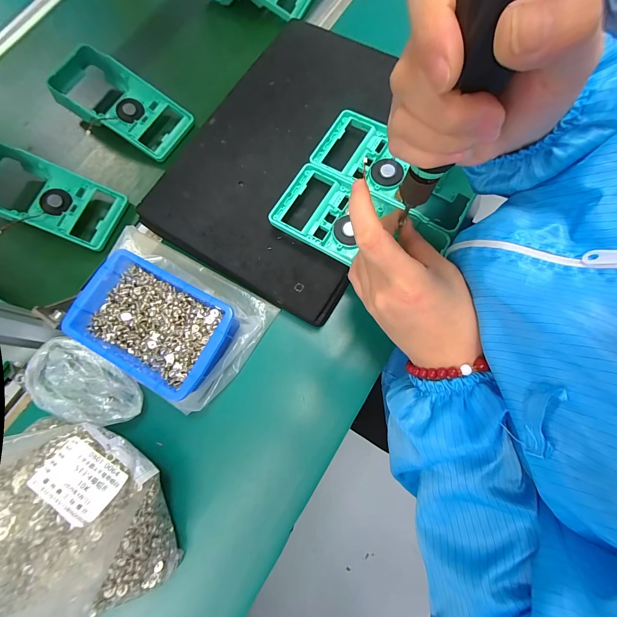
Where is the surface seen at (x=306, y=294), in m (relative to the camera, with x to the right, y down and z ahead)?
(-0.003, -0.014, 0.307)

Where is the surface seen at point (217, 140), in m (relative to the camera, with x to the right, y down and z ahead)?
(-0.109, -0.201, 0.360)

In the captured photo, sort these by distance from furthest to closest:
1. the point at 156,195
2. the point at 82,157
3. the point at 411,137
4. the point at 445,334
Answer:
the point at 82,157 → the point at 156,195 → the point at 445,334 → the point at 411,137

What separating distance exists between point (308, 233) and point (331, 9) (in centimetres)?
40.0

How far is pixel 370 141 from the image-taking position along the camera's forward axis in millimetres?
328

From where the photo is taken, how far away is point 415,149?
16.6 cm

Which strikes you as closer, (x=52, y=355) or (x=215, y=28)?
(x=52, y=355)

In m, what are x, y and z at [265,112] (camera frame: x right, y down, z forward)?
(-0.052, -0.240, 0.366)

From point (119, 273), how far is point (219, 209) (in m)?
0.125

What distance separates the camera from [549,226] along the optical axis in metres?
0.219

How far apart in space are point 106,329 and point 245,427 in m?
0.178

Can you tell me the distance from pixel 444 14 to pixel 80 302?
344 mm

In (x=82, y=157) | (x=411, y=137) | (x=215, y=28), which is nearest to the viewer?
(x=411, y=137)

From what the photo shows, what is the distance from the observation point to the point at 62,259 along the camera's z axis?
1.263 ft

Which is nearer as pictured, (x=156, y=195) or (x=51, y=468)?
(x=51, y=468)

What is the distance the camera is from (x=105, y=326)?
30.1 cm

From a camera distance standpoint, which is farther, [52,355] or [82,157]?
[82,157]

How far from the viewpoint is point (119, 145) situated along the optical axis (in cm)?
41.6

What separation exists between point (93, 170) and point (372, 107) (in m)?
0.379

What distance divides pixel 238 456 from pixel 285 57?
48.8cm

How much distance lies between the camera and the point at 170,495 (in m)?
0.290

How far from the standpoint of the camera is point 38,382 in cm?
28.7

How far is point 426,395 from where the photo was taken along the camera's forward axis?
236 mm
